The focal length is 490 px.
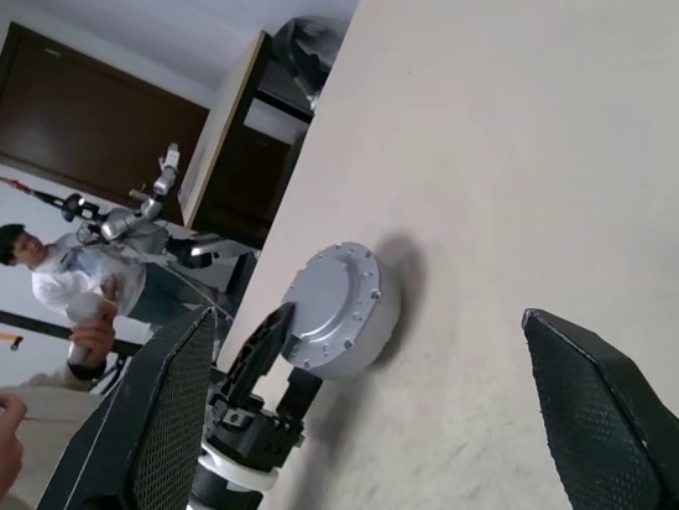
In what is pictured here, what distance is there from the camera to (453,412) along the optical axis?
247 millimetres

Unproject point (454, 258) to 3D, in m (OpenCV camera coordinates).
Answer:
(0.068, 0.002, 0.291)

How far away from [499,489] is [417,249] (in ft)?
0.52

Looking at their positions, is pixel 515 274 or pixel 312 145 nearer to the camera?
pixel 515 274

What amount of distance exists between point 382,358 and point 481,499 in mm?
117

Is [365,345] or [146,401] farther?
[365,345]

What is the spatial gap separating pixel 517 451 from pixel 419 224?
16.6 centimetres

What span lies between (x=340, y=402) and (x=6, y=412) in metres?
0.35

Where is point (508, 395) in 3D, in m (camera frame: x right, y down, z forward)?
(0.076, 0.063, 0.221)

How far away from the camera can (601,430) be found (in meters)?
0.08

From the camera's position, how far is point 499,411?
222 mm

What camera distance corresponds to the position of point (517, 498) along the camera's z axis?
0.660 feet

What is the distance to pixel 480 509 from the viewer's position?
215 millimetres

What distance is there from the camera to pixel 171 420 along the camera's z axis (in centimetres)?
7.4

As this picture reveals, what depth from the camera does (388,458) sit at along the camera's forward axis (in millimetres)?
279

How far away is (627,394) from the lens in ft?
0.24

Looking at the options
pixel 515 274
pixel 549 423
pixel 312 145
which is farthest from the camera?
pixel 312 145

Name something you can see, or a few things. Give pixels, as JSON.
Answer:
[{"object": "person", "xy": [63, 282]}]
